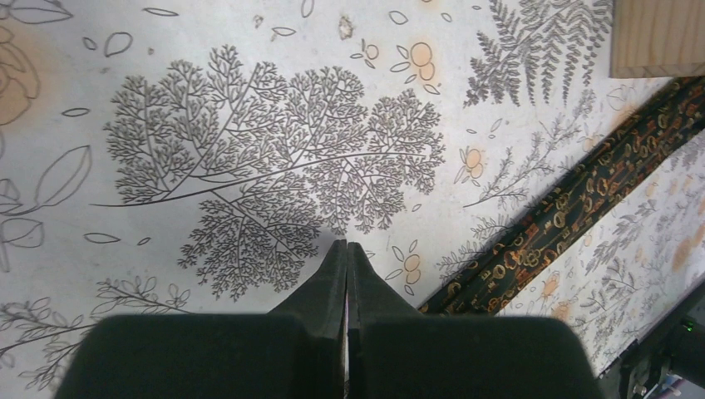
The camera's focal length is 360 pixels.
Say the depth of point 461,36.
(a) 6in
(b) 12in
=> (a)
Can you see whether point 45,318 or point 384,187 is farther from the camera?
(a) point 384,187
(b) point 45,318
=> (a)
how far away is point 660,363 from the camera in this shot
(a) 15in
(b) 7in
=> (a)
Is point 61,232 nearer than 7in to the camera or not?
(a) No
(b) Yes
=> (b)
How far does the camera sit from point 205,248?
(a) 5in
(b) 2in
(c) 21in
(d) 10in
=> (a)
